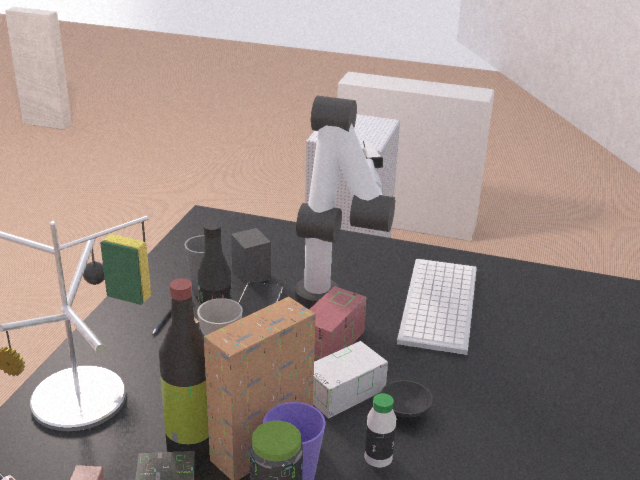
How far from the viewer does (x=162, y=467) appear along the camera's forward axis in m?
1.221

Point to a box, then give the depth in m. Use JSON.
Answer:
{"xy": [347, 378], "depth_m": 1.358}

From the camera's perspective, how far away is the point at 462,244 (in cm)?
350.8

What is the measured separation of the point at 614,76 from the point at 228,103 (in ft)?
7.055

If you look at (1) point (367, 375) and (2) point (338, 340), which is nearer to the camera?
(1) point (367, 375)

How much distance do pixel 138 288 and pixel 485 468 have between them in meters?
0.602

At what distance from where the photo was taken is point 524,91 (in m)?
5.223

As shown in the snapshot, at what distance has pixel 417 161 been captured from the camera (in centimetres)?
342.7

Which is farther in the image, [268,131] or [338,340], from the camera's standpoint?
[268,131]

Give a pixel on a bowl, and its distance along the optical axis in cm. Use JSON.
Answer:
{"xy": [408, 398], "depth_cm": 140.7}

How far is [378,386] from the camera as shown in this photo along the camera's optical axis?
1.413m

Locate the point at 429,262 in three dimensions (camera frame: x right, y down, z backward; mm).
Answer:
(234, 48, -1773)

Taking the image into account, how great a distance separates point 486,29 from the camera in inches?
223.71

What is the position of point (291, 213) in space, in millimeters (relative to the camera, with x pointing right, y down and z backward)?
(-127, -118, -3708)

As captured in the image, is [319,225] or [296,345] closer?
[296,345]

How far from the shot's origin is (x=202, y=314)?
1.467 metres

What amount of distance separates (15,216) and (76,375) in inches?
96.96

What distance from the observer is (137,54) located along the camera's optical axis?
5.664 metres

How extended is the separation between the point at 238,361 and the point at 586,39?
394.6cm
